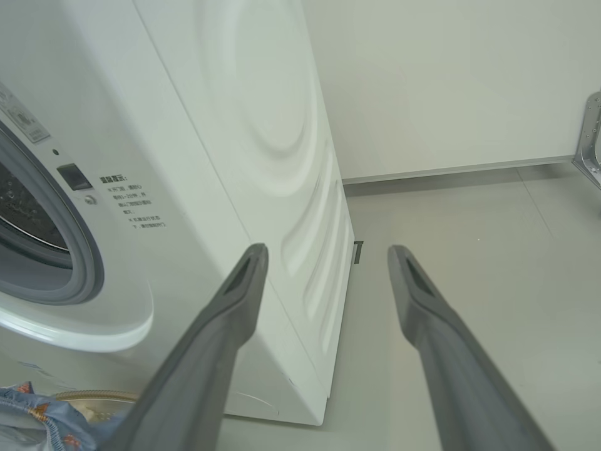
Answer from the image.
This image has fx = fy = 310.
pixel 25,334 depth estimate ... 449mm.
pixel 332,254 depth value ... 565mm.
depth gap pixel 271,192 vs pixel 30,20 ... 194mm.
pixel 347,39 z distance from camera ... 663mm.
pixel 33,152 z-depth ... 239mm.
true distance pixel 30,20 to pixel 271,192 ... 232mm.
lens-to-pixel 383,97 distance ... 723mm.
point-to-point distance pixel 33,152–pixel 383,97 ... 678mm.
